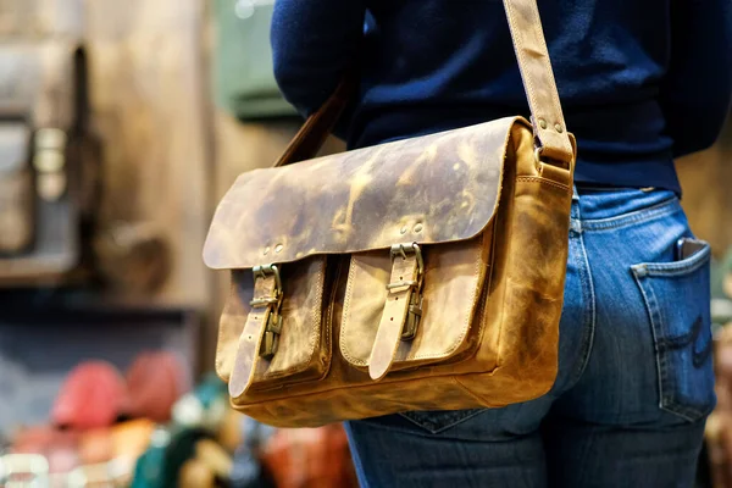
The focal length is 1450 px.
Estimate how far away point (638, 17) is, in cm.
145.6
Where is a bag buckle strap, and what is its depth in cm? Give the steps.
Pixel: (398, 309)
Edges: (378, 380), (415, 244)
Size in pixels = sqrt((415 - 378)**2 + (380 - 244)**2) = 141 px
True size ~ 13.2 cm
Distance = focal length * true size / size in pixels = 1450 * 13.2 / 141 = 135.7 cm
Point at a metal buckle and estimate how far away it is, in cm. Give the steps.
Pixel: (414, 287)
Edges: (409, 244), (412, 338)
Size in pixels = sqrt((412 - 409)**2 + (338 - 244)**2) = 94 px
True size ~ 8.8 cm
Distance = focal length * true size / size in pixels = 1450 * 8.8 / 94 = 135.7 cm
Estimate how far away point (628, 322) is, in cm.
138.3
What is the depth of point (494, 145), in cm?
133.1
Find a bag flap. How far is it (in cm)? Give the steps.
Pixel: (362, 199)
Edges: (206, 238), (528, 126)
Size in pixels = sqrt((528 - 206)**2 + (238 - 126)**2) = 341 px
True size ~ 33.7 cm
Distance = focal length * true size / size in pixels = 1450 * 33.7 / 341 = 143.3 cm
